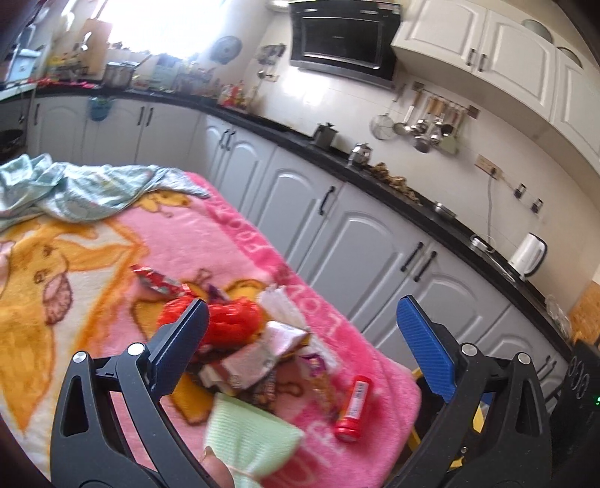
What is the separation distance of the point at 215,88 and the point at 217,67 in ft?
0.75

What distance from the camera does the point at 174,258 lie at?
0.32 meters

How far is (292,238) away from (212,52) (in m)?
1.90

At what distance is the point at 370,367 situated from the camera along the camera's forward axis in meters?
0.29

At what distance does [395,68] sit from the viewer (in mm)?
1005

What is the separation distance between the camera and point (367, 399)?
8.68 inches

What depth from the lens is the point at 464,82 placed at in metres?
0.76

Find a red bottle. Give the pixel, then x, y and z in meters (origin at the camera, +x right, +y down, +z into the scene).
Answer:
(354, 407), at (0.062, 0.190, 0.204)

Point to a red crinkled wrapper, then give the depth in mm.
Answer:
(233, 319), 213 mm

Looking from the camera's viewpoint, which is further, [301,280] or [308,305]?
[301,280]

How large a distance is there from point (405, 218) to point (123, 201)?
32.11 inches

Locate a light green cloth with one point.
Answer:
[251, 439]

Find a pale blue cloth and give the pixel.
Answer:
(75, 188)

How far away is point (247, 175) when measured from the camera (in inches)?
46.25

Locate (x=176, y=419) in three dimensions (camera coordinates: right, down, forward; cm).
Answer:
(-11.3, 16.5, 13.9)

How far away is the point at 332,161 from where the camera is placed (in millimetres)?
871

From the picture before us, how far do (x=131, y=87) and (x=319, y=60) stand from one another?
135.0cm

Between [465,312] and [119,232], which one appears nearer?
[119,232]

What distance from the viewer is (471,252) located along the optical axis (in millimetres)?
598

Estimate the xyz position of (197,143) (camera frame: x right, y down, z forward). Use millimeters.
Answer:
(-734, -682, 1440)

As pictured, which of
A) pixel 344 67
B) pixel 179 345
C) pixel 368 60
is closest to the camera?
pixel 179 345
